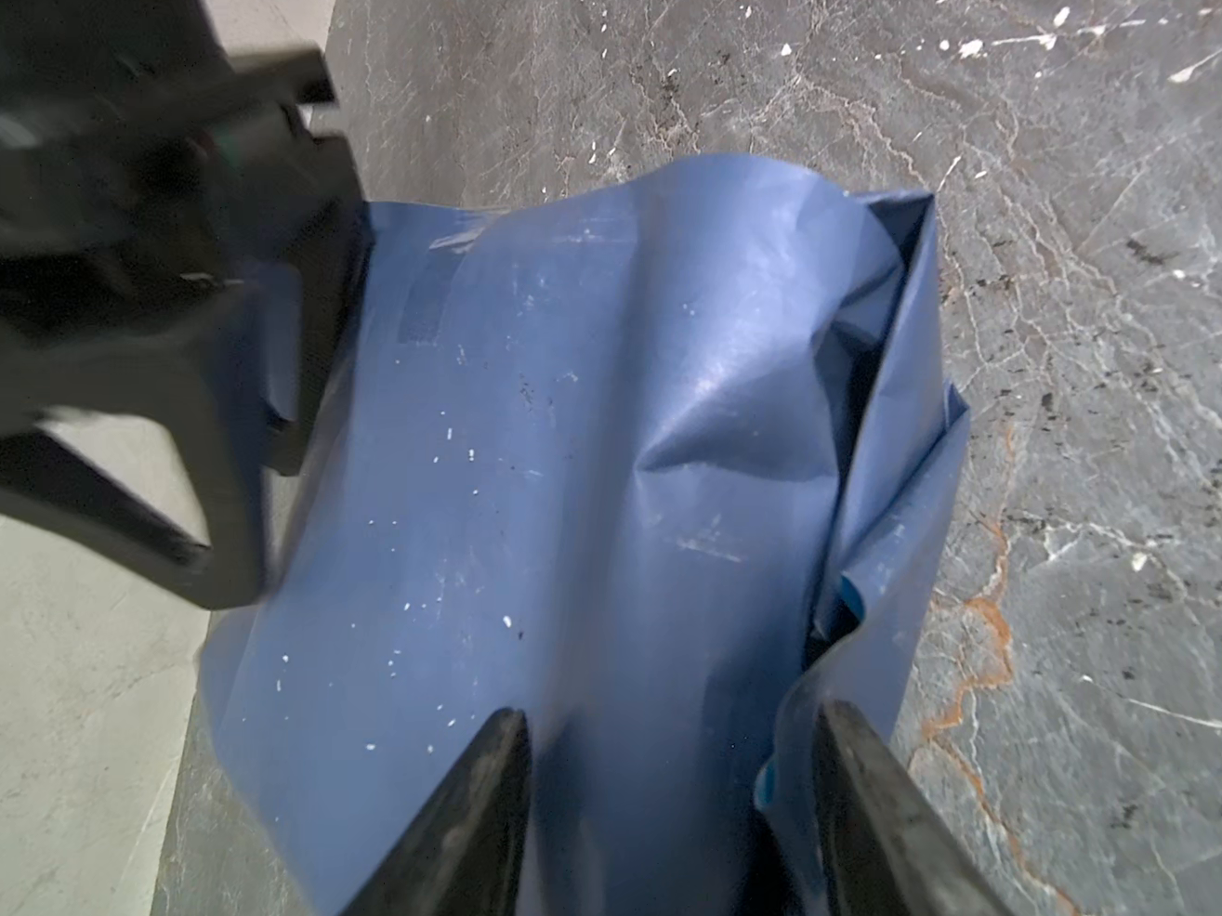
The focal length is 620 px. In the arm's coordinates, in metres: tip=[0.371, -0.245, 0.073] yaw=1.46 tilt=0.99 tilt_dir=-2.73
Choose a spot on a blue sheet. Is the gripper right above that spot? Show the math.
Blue sheet: at (634, 469)
Spot straight below the gripper: (674, 755)
Gap right in the picture: about 0.009 m (as if seen from straight overhead; perspective puts the point's pixel left of the landing spot)
Gap up in the picture: about 0.037 m
Picture right, in the arm's axes = (cos(yaw), sin(yaw)) = (cos(1.46), sin(1.46)) = (0.111, 0.994)
Picture up, in the arm's axes = (-sin(yaw), cos(yaw)) = (-0.994, 0.111)
Move = gap right * picture right + gap up * picture up = 0.009 * (0.111, 0.994) + 0.037 * (-0.994, 0.111) = (-0.036, 0.013) m
Target = tip + move = (0.371, -0.245) + (-0.036, 0.013) = (0.335, -0.232) m
Length of the move = sqrt((-0.036)^2 + 0.013^2) = 0.038 m
Lined up (within 0.02 m)? 0.038 >= 0.02, so no
